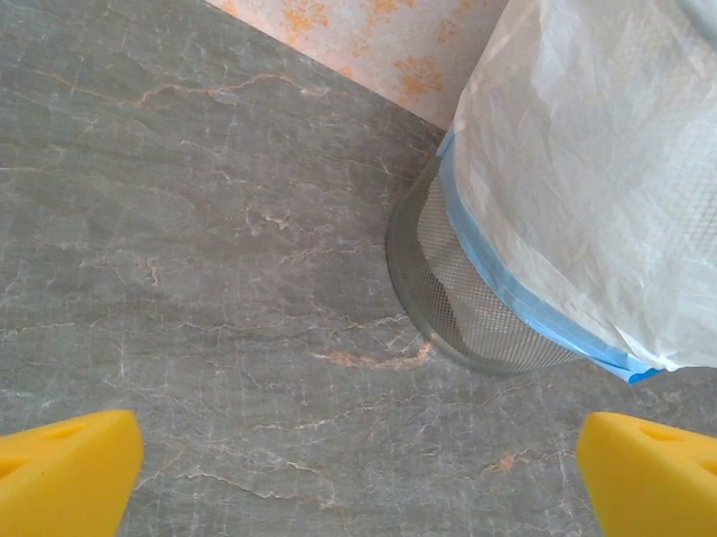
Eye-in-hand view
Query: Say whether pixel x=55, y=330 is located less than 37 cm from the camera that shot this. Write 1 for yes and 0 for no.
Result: 1
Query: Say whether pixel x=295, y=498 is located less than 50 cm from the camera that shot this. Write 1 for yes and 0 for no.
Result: 1
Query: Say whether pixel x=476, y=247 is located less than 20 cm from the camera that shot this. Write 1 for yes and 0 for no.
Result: 0
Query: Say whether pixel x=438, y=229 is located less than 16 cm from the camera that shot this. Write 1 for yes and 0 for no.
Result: 0
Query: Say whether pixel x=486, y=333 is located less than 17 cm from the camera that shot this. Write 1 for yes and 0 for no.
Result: 0
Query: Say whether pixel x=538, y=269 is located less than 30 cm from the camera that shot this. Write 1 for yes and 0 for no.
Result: 1
